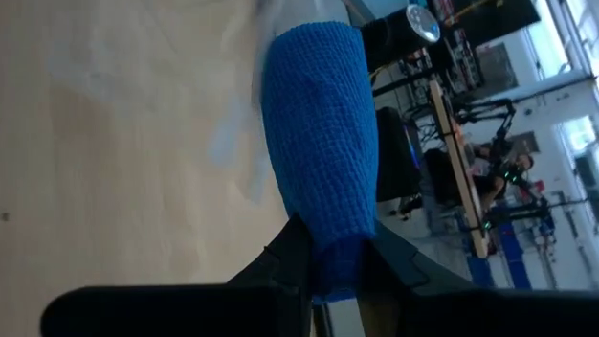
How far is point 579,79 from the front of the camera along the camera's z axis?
357.2cm

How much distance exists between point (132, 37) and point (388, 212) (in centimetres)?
319.2

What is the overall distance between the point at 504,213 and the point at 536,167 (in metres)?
2.117

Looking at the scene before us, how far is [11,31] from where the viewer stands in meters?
0.229

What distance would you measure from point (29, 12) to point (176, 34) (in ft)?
0.466

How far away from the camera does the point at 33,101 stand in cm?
22.8

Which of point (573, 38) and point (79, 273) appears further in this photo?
point (573, 38)

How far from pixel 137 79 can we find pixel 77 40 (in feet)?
0.181

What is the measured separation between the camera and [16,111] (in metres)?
0.219

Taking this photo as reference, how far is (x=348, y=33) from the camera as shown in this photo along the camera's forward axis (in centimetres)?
11.9

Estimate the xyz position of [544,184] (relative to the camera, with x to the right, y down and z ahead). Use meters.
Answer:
(3.167, 0.204, 3.950)

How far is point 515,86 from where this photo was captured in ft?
12.143

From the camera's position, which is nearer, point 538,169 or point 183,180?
point 183,180

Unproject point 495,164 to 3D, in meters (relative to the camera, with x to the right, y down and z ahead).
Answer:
(1.700, -0.037, 2.670)

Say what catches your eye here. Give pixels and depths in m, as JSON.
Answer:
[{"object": "bandage roll", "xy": [334, 253], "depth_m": 0.085}]

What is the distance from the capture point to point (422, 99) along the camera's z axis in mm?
2759

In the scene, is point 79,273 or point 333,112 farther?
point 79,273

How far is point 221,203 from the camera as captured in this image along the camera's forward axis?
0.353 m
